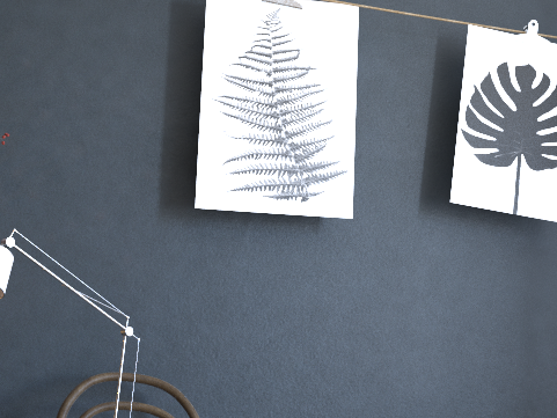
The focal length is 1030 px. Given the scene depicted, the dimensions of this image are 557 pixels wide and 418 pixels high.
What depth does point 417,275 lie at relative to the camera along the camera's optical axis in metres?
3.12

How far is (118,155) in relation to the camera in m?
2.97

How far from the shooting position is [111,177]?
2.95 meters

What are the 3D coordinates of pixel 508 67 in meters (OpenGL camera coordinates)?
(0.71, 0.43, -3.21)

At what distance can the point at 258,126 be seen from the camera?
2.99 metres

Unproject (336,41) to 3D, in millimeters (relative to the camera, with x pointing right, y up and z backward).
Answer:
(172, 499, -3107)

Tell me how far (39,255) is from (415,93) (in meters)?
1.26

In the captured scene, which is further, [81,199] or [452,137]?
[452,137]

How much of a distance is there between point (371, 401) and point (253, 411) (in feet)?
1.17

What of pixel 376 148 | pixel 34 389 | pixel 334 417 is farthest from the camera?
pixel 376 148

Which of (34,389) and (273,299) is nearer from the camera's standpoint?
(34,389)

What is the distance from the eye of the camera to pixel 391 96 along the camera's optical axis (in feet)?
10.6

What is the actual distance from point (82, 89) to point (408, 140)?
3.28 ft

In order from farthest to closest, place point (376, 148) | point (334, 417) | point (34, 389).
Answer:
point (376, 148), point (334, 417), point (34, 389)

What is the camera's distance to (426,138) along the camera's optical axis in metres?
3.22

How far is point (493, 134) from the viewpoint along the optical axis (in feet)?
10.3

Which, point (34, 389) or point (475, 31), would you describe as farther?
point (475, 31)

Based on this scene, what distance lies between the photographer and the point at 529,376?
314 centimetres

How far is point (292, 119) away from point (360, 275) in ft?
1.65

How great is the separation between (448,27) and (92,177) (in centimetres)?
124

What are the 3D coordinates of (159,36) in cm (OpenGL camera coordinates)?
(-35, 51, -308)

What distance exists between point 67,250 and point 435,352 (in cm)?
113

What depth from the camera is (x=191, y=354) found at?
290cm
